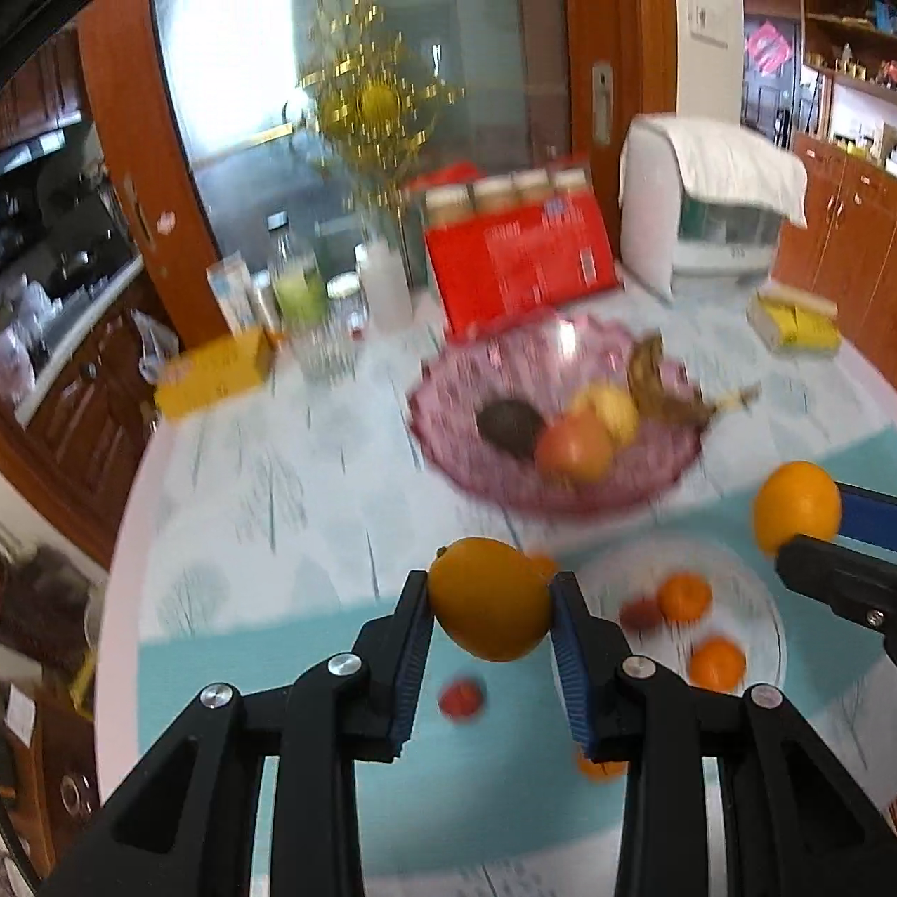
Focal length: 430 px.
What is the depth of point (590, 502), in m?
0.32
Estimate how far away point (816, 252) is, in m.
1.44
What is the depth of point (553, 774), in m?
0.25
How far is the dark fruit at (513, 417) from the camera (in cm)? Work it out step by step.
Actual size ≈ 5.5 cm
Opposite edges: (497, 450), (523, 398)
Apparent size = √((523 - 497)² + (450 - 398)²) = 58 px
Distance from the camera = focal length · actual size / apparent size = 430 · 5.5 / 58 = 40.8 cm
